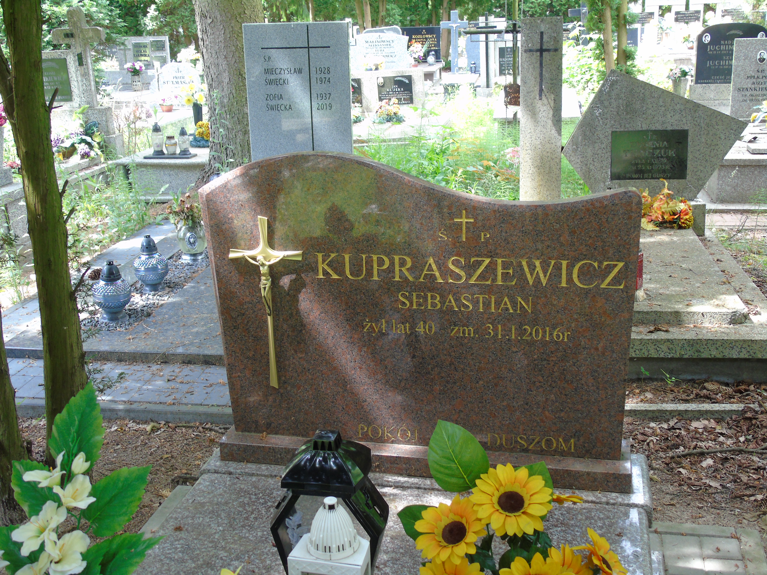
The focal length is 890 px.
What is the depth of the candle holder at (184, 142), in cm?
701.2
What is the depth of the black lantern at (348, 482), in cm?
146.2
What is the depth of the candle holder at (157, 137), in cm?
731.1
